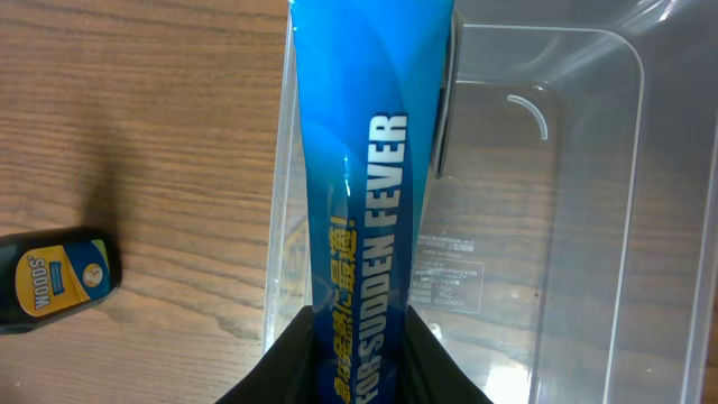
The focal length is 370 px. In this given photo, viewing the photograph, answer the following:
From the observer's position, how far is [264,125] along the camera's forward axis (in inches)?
8.78

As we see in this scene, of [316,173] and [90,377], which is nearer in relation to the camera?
[316,173]

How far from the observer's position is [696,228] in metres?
0.191

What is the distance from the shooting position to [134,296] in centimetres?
24.2

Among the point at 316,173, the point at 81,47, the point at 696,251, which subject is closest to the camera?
the point at 316,173

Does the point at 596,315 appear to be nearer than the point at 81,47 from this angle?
Yes

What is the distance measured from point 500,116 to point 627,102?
0.066m

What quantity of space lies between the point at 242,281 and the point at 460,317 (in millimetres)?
135

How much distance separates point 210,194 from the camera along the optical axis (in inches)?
9.07

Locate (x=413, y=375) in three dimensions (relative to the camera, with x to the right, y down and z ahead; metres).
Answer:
(0.010, 0.029, 0.061)

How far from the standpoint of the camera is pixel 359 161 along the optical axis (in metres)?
0.058

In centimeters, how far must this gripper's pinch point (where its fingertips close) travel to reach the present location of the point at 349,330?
3.1

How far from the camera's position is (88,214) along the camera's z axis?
0.245m

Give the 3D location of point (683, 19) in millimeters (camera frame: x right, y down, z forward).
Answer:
(170, -94, 188)

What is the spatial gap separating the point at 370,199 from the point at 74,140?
10.58 inches

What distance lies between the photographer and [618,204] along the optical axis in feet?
0.644

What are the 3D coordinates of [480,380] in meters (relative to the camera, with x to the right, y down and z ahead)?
(0.073, 0.105, 0.211)

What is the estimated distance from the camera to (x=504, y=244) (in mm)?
206

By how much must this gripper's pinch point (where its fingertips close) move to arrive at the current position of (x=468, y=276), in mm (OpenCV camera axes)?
(65, 9, 115)

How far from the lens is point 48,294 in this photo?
19.1 centimetres

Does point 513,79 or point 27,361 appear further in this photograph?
point 27,361

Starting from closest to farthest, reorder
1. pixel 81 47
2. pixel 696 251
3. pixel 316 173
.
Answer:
pixel 316 173 < pixel 696 251 < pixel 81 47

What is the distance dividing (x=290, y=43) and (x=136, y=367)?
23.6 centimetres

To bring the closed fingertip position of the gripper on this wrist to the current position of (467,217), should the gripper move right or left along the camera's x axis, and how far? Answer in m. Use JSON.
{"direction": "right", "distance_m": 0.064}

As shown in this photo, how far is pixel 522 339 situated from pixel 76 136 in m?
0.311

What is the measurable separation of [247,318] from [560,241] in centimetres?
19.2

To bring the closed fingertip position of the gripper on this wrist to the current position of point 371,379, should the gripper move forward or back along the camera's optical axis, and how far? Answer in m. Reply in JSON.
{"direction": "back", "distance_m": 0.025}
